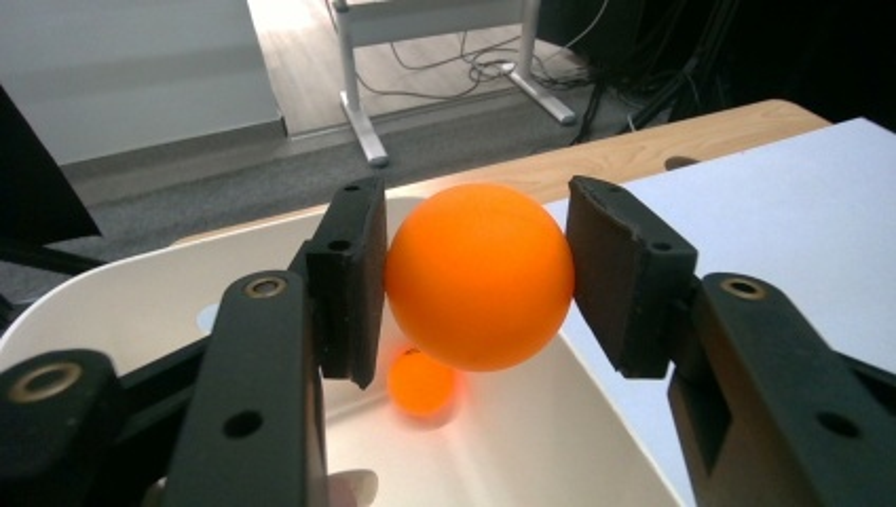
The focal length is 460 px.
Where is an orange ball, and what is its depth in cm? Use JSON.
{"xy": [480, 277], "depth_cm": 10.0}
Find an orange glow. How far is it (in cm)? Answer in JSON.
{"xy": [423, 383], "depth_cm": 27.4}
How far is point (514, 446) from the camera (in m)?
0.23
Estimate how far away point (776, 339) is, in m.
0.06
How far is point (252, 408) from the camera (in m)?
0.05
